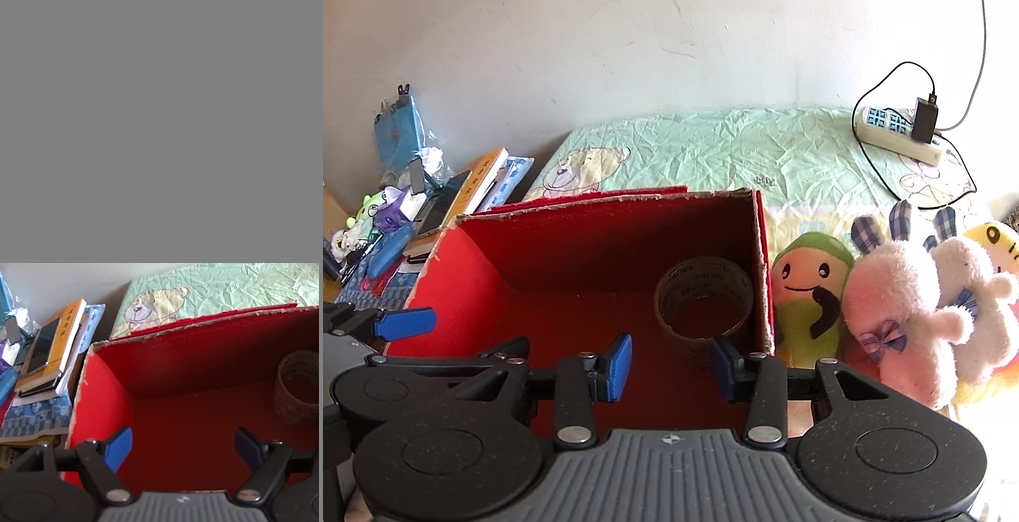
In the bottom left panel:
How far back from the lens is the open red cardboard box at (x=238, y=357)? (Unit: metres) 0.253 metres
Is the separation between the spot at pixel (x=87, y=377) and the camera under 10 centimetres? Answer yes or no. No
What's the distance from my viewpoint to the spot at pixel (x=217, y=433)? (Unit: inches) 11.0 inches
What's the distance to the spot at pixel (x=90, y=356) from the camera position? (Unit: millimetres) 239 millimetres
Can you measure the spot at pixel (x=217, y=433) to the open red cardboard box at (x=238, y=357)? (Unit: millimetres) 101 millimetres
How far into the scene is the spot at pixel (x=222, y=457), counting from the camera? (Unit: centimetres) 26.0 centimetres
